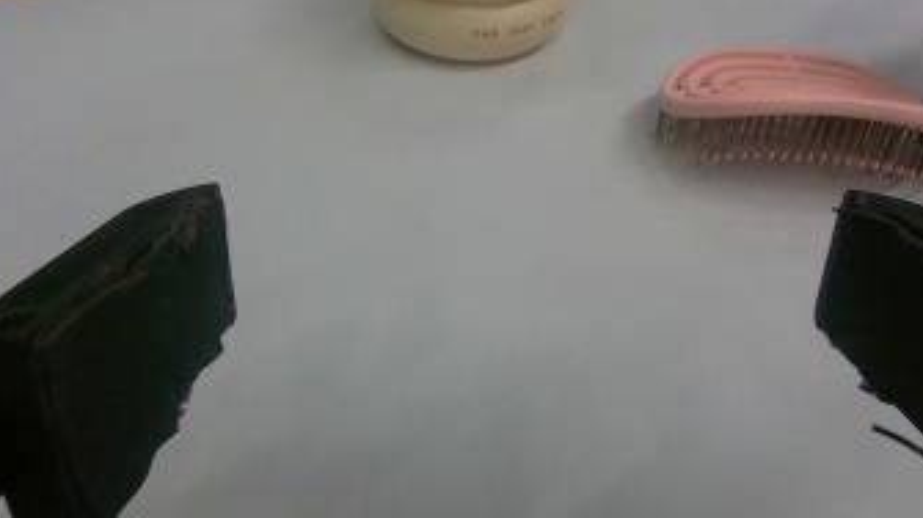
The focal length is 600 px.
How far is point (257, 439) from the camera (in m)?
0.165
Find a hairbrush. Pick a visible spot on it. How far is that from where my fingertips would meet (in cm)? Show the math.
Where the fingertips would meet: at (521, 198), depth ~ 11.2 cm
Hairbrush: at (797, 106), depth ~ 22.8 cm
Ahead = object depth - fingertip depth = 22.8 - 11.2 = 11.6 cm
Right of the fingertips ~ 11.6 cm
Down from the fingertips ~ -3.4 cm
Total distance = sqrt(ahead**2 + right**2 + down**2) = sqrt(11.6**2 + 11.6**2 + (-3.4)**2) = 16.8 cm
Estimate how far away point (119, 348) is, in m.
0.064
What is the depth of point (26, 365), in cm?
5.4
